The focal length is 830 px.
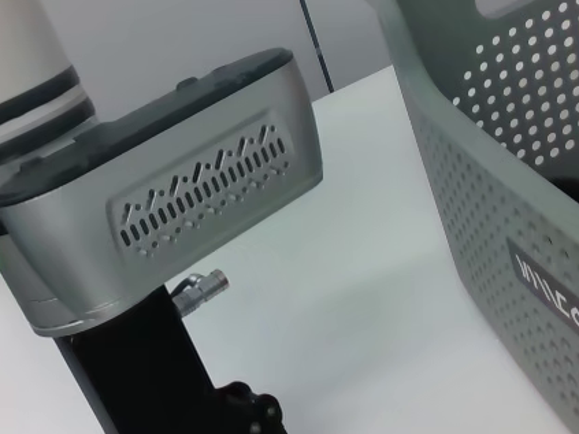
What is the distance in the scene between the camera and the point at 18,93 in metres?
0.268

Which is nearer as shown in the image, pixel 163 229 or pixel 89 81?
pixel 163 229

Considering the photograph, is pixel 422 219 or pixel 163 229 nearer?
pixel 163 229

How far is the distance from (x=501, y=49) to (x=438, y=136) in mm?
123

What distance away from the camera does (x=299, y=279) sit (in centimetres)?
54.2

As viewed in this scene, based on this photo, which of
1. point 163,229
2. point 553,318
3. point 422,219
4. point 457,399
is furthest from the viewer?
point 422,219

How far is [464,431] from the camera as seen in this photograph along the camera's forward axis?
0.406 meters

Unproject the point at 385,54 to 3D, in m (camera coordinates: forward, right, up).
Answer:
(0.788, 0.089, 0.152)

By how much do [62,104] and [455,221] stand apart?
0.212 metres

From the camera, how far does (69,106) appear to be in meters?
0.282

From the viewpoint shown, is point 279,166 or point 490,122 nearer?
point 279,166

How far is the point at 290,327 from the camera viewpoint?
0.508 metres

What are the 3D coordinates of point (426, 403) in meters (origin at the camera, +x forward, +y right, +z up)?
(0.426, 0.070, -0.095)

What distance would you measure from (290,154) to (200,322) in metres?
0.272

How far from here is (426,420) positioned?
1.370 feet

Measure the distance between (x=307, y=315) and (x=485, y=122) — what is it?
0.154 metres

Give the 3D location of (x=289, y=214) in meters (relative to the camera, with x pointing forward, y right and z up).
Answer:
(0.609, 0.000, 0.002)

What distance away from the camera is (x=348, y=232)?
1.856 ft

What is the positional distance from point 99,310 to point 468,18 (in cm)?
27.6

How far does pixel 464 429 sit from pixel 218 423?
13.9 centimetres

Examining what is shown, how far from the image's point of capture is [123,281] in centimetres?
26.6

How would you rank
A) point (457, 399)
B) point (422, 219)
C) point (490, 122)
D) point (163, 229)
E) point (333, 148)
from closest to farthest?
point (163, 229) → point (457, 399) → point (490, 122) → point (422, 219) → point (333, 148)

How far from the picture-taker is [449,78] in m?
0.460
